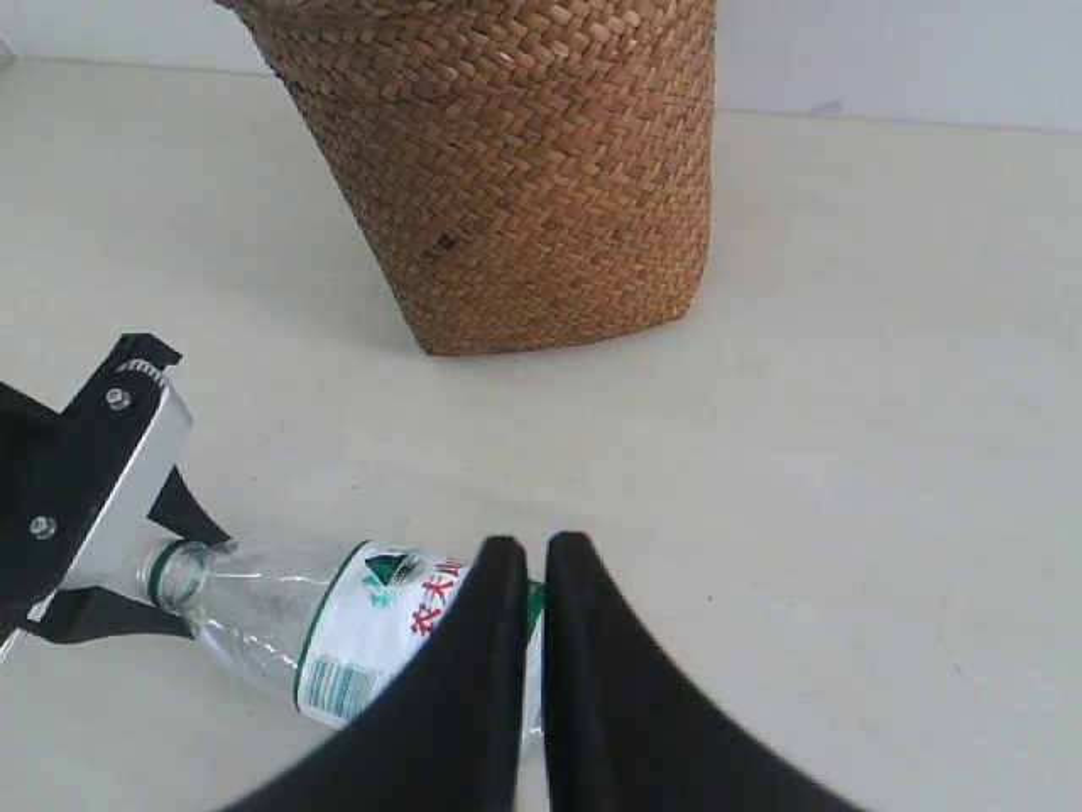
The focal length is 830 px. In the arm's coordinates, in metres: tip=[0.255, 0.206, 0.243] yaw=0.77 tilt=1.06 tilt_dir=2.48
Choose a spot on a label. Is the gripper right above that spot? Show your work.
Label: pixel (372, 618)
Going straight down, the gripper lands: below the picture
Gap right in the picture ≈ -0.107 m
Gap up in the picture ≈ 0.086 m
Picture right, in the arm's axes = (cos(yaw), sin(yaw)) = (cos(0.77), sin(0.77)) = (0.718, 0.696)
Picture up, in the arm's axes = (-sin(yaw), cos(yaw)) = (-0.696, 0.718)
Move = gap right × picture right + gap up × picture up = -0.107 × (0.718, 0.696) + 0.086 × (-0.696, 0.718) = (-0.137, -0.013) m
Goal = tip + move = (0.255, 0.206) + (-0.137, -0.013) = (0.118, 0.193) m
Length of the move = √((-0.137)² + (-0.013)²) = 0.138 m
Lined up (within 0.02 m)? 0.138 ≥ 0.02, so no
